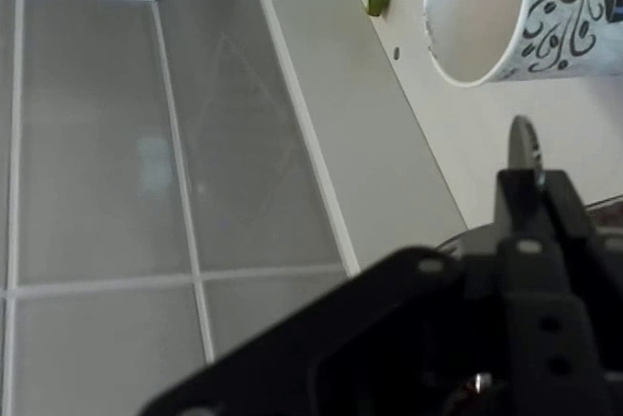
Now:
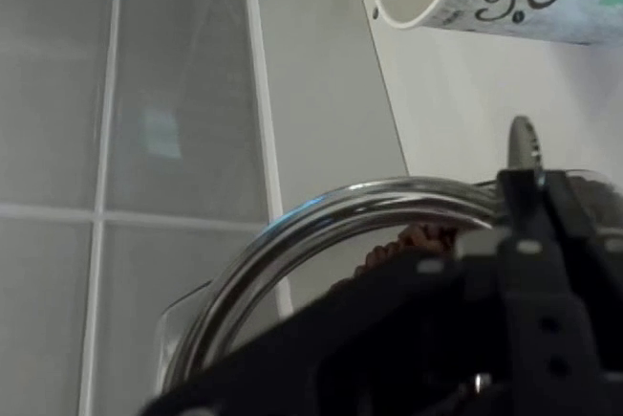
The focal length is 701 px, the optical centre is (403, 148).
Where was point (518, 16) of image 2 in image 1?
[562, 64]
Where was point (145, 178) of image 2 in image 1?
[228, 239]
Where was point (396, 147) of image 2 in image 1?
[442, 186]
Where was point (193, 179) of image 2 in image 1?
[269, 234]
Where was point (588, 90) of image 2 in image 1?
[620, 112]
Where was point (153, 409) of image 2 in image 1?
on the gripper
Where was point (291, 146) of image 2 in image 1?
[348, 191]
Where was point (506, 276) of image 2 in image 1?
on the gripper
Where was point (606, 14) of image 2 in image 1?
out of view
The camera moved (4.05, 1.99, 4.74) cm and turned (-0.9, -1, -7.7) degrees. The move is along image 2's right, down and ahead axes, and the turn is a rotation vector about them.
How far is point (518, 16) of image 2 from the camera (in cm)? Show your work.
Same point in image 1: (562, 64)
Lens distortion: small
With the camera's turn undone = (562, 64) rotated by (0.9, 1, 7.7) degrees = (586, 76)
Parallax in x = 586 - 518 = 68 px
Pixels from centre = 586 - 403 = 183 px
Depth = (focal length · move right - pixels from centre · move ahead) / parallax = (701 · 4.05 - 183 · 4.74) / 68 = (2839.05 - 867.42) / 68 = 1971.63 / 68 = 29.0 cm
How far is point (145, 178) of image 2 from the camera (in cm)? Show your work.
Same point in image 1: (228, 239)
Lens distortion: small
With the camera's turn undone = (228, 239) rotated by (0.9, 1, 7.7) degrees = (231, 204)
Parallax in x = 231 - 145 = 86 px
Pixels from centre = 231 - 403 = -172 px
Depth = (focal length · move right - pixels from centre · move ahead) / parallax = (701 · 4.05 - (-172) · 4.74) / 86 = (2839.05 - (-815.28)) / 86 = 3654.33 / 86 = 42.5 cm
